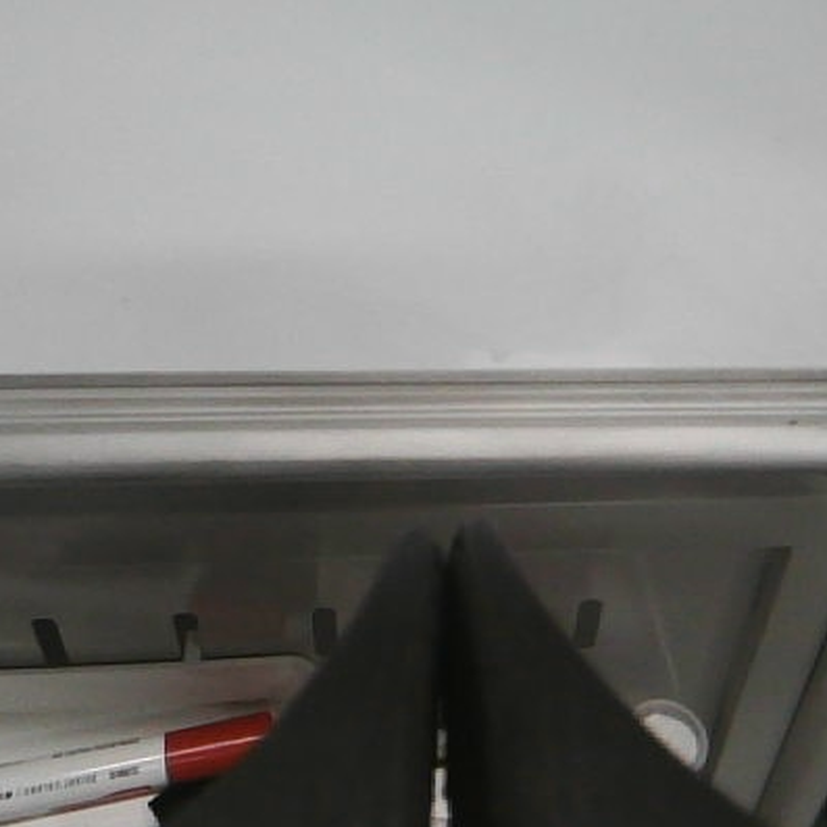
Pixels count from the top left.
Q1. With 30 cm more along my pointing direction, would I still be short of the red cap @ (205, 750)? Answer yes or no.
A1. No.

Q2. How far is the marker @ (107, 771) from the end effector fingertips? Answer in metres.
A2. It's 0.227 m.

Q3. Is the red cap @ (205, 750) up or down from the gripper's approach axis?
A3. You'd move down.

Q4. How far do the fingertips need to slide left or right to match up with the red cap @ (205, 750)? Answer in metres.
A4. Looks like 0.072 m to the left.

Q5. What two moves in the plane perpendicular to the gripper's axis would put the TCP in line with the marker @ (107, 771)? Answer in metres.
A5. It's 0.099 m to the left and 0.154 m down in the gripper's frame.

